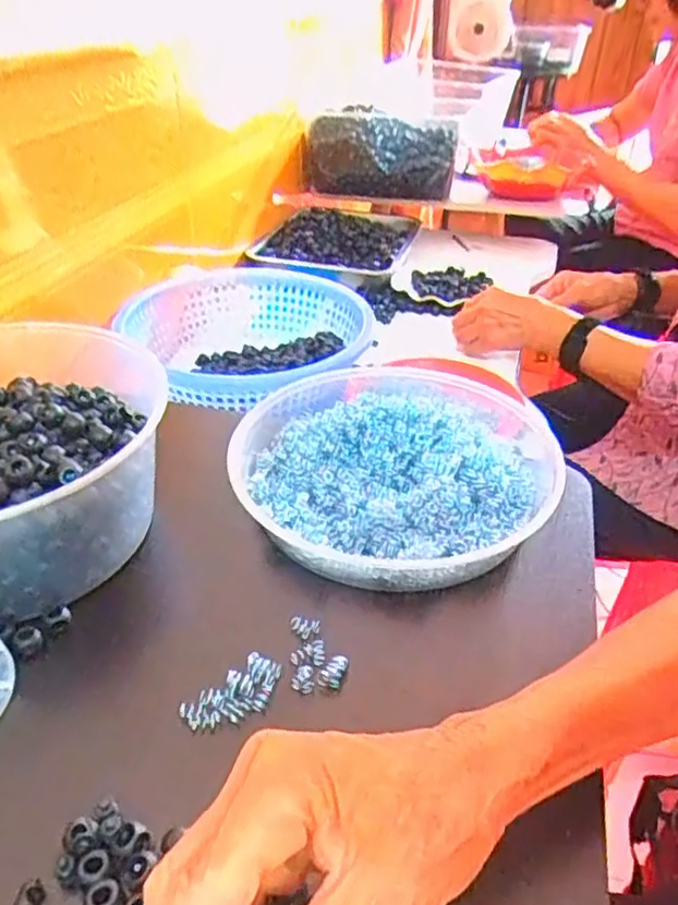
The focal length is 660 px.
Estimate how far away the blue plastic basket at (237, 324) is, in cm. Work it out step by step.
Opposite edges: (168, 397), (372, 310)
Physical size ≈ 24.8 cm
Size in pixels = sqrt((372 - 168)^2 + (397 - 310)^2) = 222 px
Distance = focal length * physical size / size in pixels = 660 * 24.8 / 222 = 73.7 cm
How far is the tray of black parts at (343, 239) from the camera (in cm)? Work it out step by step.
Opposite edges: (260, 240), (405, 255)
Physical size ≈ 24.0 cm
Size in pixels = sqrt((405 - 260)^2 + (255 - 240)^2) = 146 px
Distance = focal length * physical size / size in pixels = 660 * 24.0 / 146 = 108.5 cm
